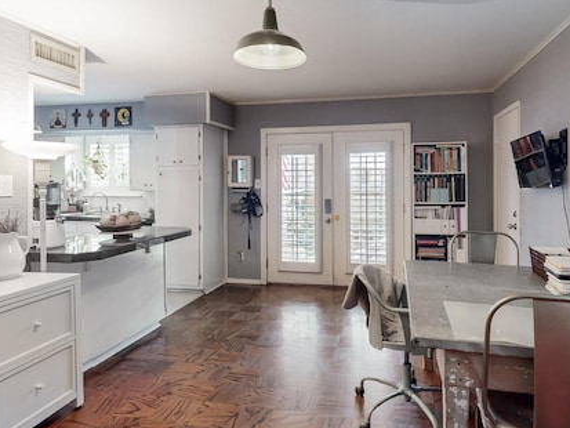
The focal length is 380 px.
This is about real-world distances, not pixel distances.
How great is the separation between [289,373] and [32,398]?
1.49 meters

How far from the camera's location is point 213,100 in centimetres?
458

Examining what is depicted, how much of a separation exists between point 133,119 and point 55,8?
2.93m

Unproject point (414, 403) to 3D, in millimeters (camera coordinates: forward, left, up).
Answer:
(2359, -804, -1152)

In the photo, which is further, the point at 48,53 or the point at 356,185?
the point at 356,185

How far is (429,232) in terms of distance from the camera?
444cm

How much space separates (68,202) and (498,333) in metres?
5.76

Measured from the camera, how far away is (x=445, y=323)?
159 cm

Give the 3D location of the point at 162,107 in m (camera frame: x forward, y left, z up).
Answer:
(4.66, 1.48, 1.32)

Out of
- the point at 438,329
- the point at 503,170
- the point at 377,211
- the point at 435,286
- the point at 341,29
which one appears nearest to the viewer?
the point at 438,329

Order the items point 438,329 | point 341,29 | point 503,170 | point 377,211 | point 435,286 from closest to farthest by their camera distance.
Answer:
point 438,329 < point 435,286 < point 341,29 < point 503,170 < point 377,211

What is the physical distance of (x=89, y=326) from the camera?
118 inches

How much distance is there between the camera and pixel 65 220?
5.19 m

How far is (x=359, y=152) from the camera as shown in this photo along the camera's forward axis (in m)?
4.70

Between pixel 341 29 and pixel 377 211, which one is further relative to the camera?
pixel 377 211

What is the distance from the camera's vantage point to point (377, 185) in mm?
4677

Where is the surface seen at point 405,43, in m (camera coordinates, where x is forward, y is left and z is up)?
(2.78, -0.94, 1.33)

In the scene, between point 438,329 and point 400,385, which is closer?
point 438,329

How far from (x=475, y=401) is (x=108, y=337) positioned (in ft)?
8.65

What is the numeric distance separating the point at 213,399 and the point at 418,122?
3.68 metres

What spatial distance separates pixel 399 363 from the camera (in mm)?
2857

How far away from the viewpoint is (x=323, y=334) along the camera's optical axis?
3445 mm

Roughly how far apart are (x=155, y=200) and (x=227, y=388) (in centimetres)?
304
